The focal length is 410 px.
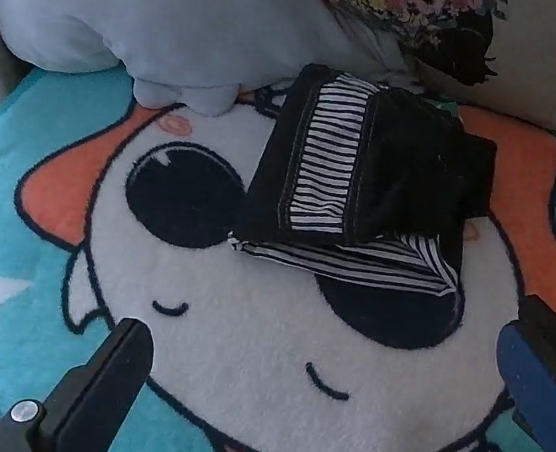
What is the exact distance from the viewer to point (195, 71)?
321 millimetres

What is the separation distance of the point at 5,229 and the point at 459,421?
14.45 inches

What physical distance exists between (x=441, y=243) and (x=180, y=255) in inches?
6.71

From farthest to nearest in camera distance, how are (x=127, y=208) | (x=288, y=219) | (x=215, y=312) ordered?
(x=127, y=208), (x=215, y=312), (x=288, y=219)

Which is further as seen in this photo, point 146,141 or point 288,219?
point 146,141

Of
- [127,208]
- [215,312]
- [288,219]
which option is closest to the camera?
[288,219]

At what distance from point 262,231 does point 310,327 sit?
0.070 meters

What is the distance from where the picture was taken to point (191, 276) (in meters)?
0.270

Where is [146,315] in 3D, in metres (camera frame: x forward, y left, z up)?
(0.257, 0.087, -0.059)

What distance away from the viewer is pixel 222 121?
0.337 meters

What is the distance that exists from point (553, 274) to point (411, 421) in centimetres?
15.5

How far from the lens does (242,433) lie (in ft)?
0.726

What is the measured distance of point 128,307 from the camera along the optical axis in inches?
10.25

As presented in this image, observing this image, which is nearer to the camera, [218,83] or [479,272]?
[479,272]

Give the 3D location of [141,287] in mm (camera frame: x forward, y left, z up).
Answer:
(266, 93, -42)

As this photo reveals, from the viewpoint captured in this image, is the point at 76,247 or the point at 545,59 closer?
the point at 545,59

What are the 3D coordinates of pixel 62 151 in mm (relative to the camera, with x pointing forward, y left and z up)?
(327, 195, 64)

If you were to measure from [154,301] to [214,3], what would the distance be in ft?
0.711

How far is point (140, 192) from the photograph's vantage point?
30.5 centimetres

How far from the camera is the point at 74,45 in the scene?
1.066ft

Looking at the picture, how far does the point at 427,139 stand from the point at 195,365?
199 millimetres

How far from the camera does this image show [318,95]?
25.5 centimetres

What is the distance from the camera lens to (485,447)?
0.204 meters
